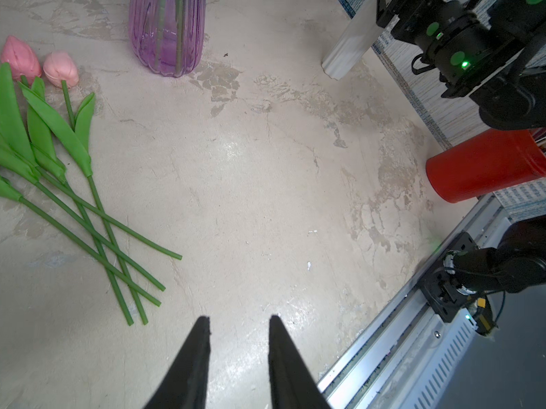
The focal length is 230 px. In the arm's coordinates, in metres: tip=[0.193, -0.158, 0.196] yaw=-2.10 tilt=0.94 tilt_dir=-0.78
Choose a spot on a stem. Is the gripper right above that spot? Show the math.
Stem: at (23, 200)
Spot straight below the gripper: (187, 317)
Offset right in the picture: about -0.176 m
Offset up in the picture: about 0.103 m
Picture right, in the arm's axes = (cos(yaw), sin(yaw)) = (cos(-2.10), sin(-2.10)) = (-0.505, -0.863)
Picture up, in the arm's axes = (-sin(yaw), cos(yaw)) = (0.863, -0.505)
Move = offset right * picture right + offset up * picture up = -0.176 * (-0.505, -0.863) + 0.103 * (0.863, -0.505) = (0.178, 0.100) m
Goal = tip + move = (0.193, -0.158) + (0.178, 0.100) = (0.371, -0.058) m
Distance to move = sqrt(0.178^2 + 0.100^2) = 0.204 m
Lined up (within 0.02 m)? 0.204 >= 0.02, so no
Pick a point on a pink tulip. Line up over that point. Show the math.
Pink tulip: at (59, 67)
Spot straight below the gripper: (187, 317)
Offset right in the picture: about -0.179 m
Offset up in the picture: about 0.256 m
Picture right, in the arm's axes = (cos(yaw), sin(yaw)) = (cos(-2.10), sin(-2.10)) = (-0.505, -0.863)
Picture up, in the arm's axes = (-sin(yaw), cos(yaw)) = (0.863, -0.505)
Move = offset right * picture right + offset up * picture up = -0.179 * (-0.505, -0.863) + 0.256 * (0.863, -0.505) = (0.311, 0.025) m
Goal = tip + move = (0.193, -0.158) + (0.311, 0.025) = (0.504, -0.133) m
Distance to move = sqrt(0.311^2 + 0.025^2) = 0.312 m
Lined up already (within 0.02 m)? 0.312 >= 0.02, so no
